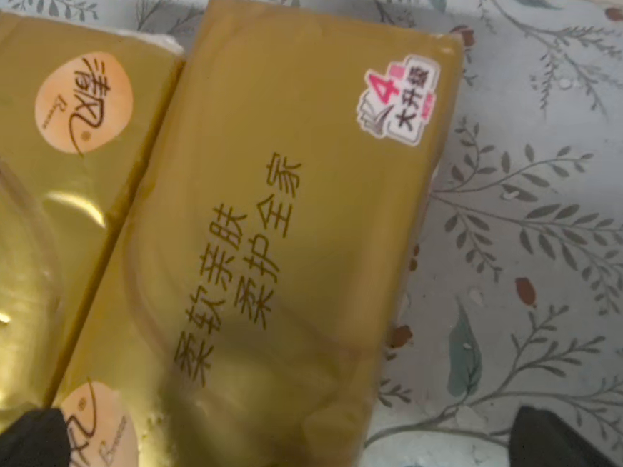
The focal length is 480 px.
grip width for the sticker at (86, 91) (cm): 3.2
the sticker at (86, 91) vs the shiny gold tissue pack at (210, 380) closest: shiny gold tissue pack
